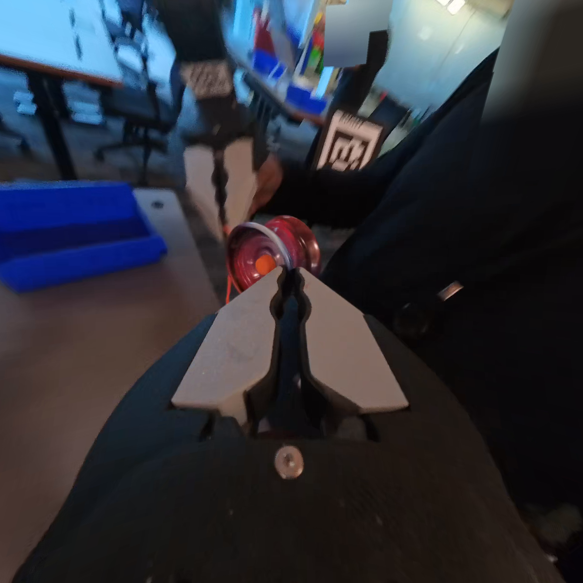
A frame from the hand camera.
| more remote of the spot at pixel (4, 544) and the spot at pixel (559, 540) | The spot at pixel (4, 544) |
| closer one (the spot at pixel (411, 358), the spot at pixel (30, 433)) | The spot at pixel (411, 358) |
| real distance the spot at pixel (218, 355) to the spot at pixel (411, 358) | 0.061 meters |
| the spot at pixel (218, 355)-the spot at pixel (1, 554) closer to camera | The spot at pixel (218, 355) |
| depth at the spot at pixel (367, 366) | 0.075 meters |
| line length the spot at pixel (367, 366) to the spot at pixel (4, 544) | 0.537 meters |
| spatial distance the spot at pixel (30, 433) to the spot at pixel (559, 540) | 0.640 meters |
